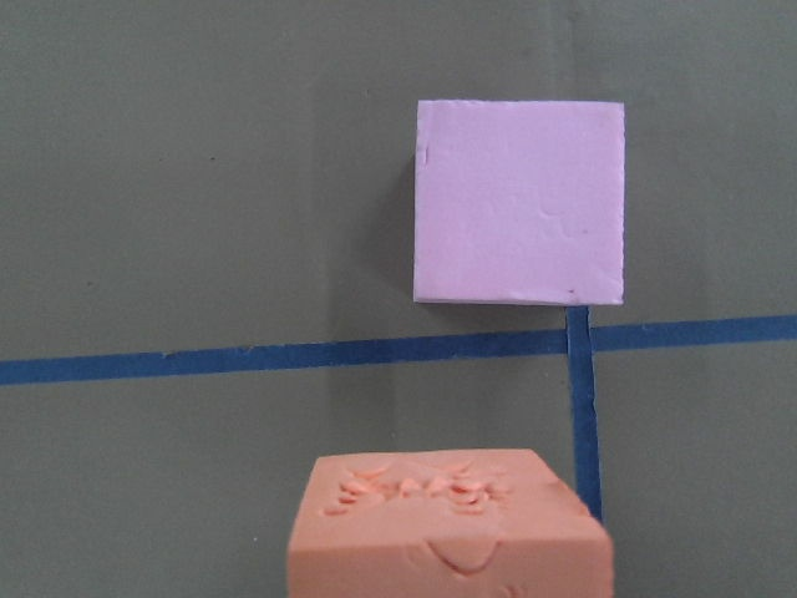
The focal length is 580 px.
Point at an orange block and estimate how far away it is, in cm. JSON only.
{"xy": [463, 523], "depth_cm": 11.4}
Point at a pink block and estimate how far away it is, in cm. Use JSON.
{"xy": [518, 180], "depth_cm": 17.3}
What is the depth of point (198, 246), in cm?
23.4
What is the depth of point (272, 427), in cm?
23.1
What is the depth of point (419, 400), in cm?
23.1
